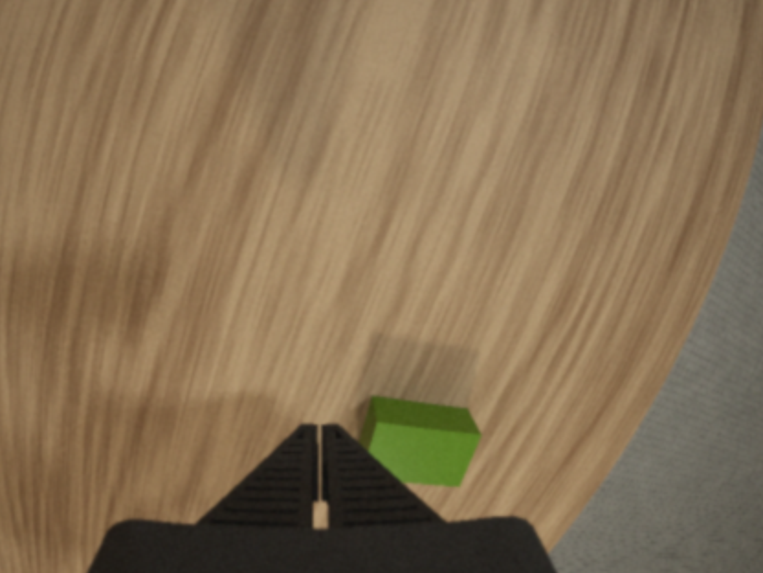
Is the block at [420, 439] leftward or rightward of the gripper?
[A] left
[B] right
B

How far would the fingers have to move in a straight line to touch pixel [61, 300]?
[A] 34.8 centimetres
[B] 15.4 centimetres
[C] 23.2 centimetres
[D] 10.3 centimetres
B

From the hand camera, give pixel [606, 70]'s vertical offset from the gripper centerline.
[A] down 15.6 centimetres
[B] up 15.6 centimetres
B

What three-part shift, in the hand's frame, reaches pixel [142, 151]?
[A] right 8.2 centimetres, then up 10.8 centimetres, then forward 6.4 centimetres
[B] left 8.2 centimetres, then down 10.8 centimetres, then forward 6.4 centimetres
[C] left 8.2 centimetres, then up 10.8 centimetres, then forward 6.4 centimetres
[D] right 8.2 centimetres, then down 10.8 centimetres, then forward 6.4 centimetres
C

I want to know how far the block at [420, 439] is from the camera.
[A] 21.5 centimetres
[B] 10.2 centimetres
A

Still short of pixel [606, 70] after the jaws advance 4 centimetres straight ahead?
[A] Yes
[B] No
A

Which way, and how far, should the hand shift sideways to be centered on pixel [606, 70]?
[A] left 14.3 centimetres
[B] right 14.3 centimetres
B

